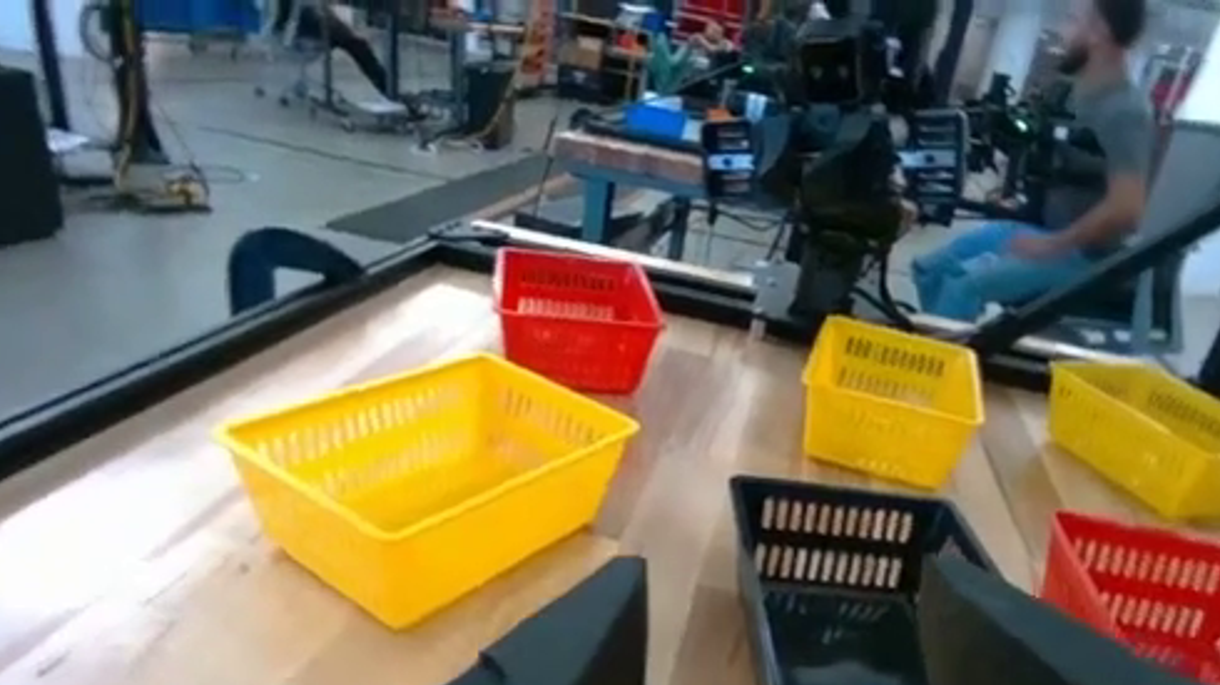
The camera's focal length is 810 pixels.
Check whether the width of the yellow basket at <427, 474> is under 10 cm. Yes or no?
No

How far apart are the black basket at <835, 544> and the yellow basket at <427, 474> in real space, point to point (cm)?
21.9 cm

